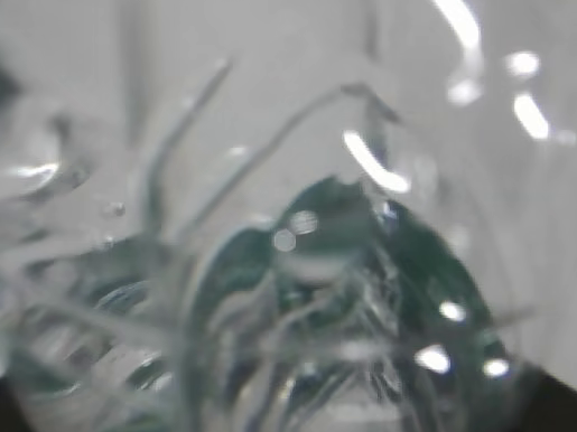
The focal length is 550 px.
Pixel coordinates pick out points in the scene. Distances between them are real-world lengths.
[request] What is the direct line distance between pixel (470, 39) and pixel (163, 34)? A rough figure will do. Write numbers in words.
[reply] seventeen centimetres
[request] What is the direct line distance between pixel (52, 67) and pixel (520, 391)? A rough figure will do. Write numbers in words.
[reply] twenty-eight centimetres
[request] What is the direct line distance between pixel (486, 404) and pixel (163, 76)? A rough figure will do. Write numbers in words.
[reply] twenty-five centimetres
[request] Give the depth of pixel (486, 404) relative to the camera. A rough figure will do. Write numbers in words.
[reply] eight centimetres
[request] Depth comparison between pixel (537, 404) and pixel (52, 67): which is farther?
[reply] pixel (52, 67)
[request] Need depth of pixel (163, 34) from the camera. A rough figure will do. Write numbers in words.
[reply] twenty-nine centimetres
